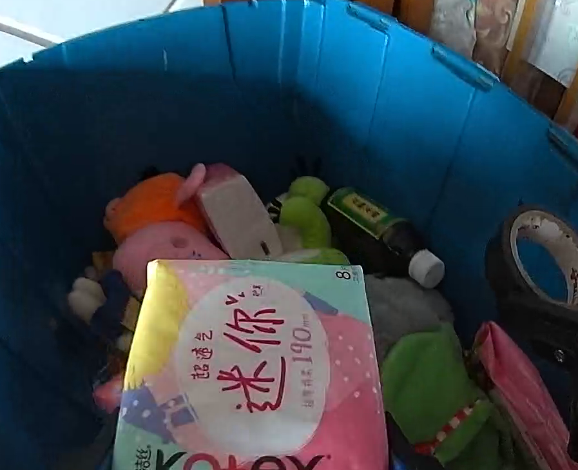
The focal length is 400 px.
how about point <270, 223>, is it farther than 29 in from the camera
=> No
How far is point <539, 283> from point <286, 103> (inches)?
=> About 13.5 in
How far is point <535, 406> from where the picture was taken (inches)?
=> About 7.6 in
which is nearer, point <499, 205> or point <236, 106>
=> Point <499, 205>
